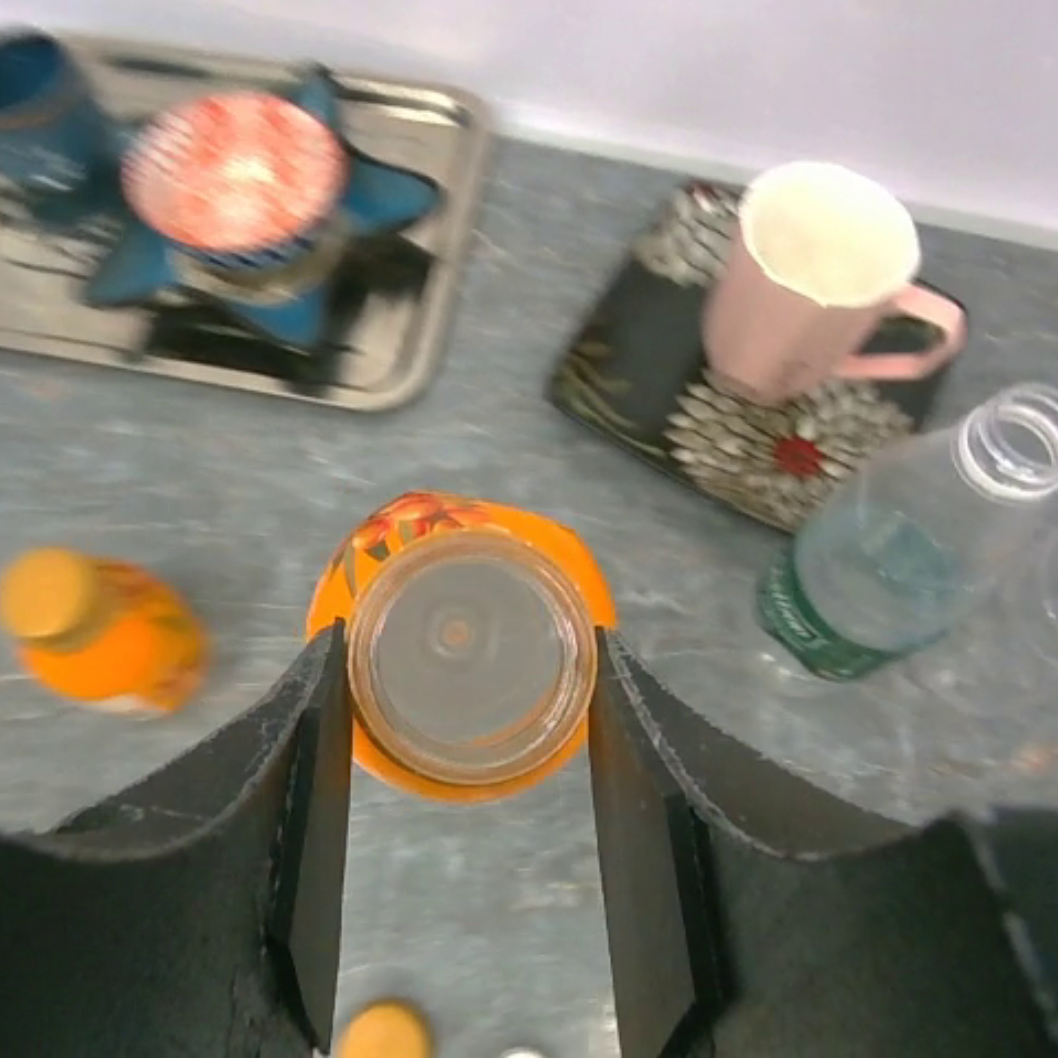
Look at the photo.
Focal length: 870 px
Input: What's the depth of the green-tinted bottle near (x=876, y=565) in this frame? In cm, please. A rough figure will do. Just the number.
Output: 31
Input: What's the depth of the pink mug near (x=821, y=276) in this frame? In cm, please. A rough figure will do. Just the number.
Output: 41
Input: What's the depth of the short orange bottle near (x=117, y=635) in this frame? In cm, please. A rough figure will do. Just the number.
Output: 36
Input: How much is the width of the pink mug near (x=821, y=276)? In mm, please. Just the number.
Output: 100
